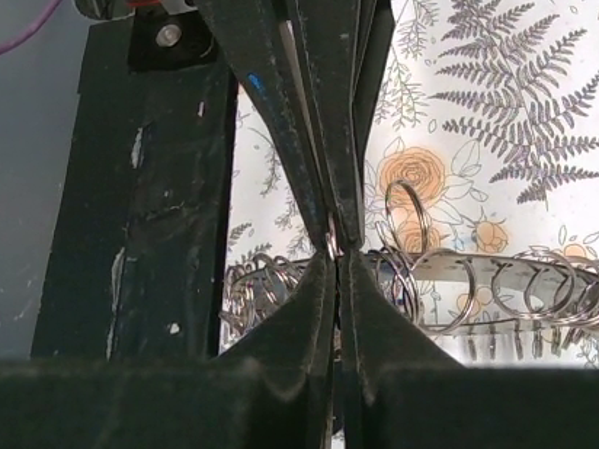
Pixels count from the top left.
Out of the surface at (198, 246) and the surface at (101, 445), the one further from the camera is the surface at (198, 246).
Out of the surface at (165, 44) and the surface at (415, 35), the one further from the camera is the surface at (165, 44).
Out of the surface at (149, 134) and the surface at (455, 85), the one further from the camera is the surface at (149, 134).
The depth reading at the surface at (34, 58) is 18.3in.
